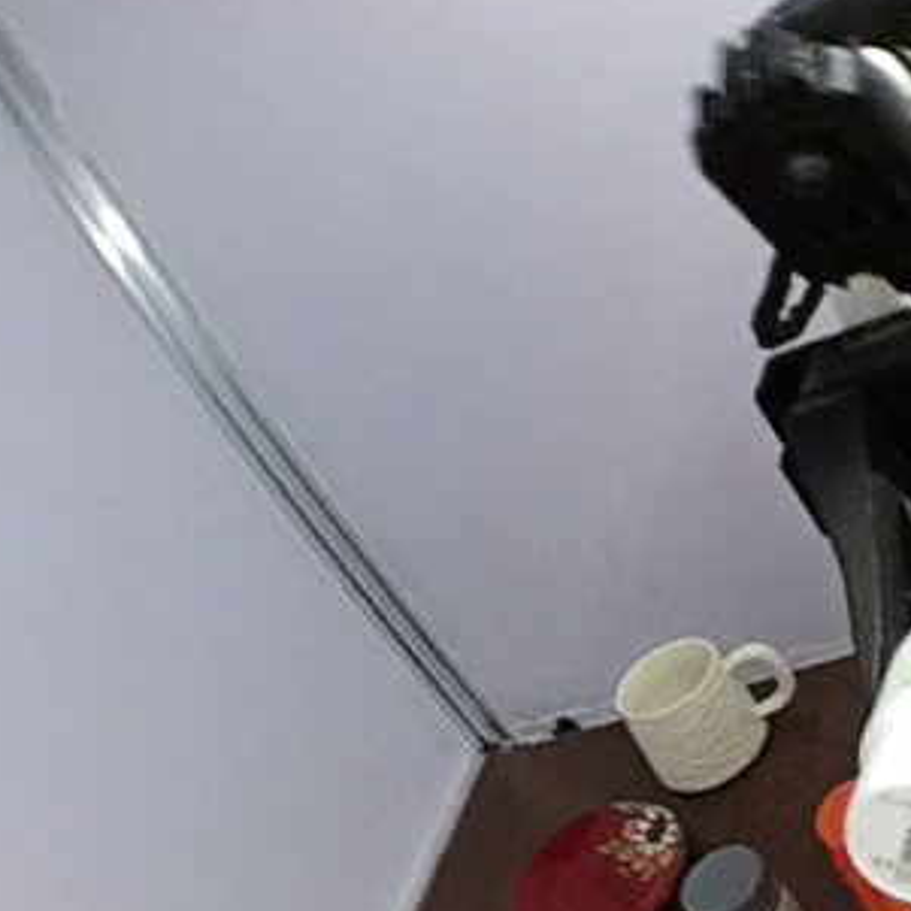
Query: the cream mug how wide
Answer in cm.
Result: Close to 13.0 cm.
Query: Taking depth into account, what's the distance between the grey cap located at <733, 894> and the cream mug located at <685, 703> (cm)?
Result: Looks like 23.4 cm.
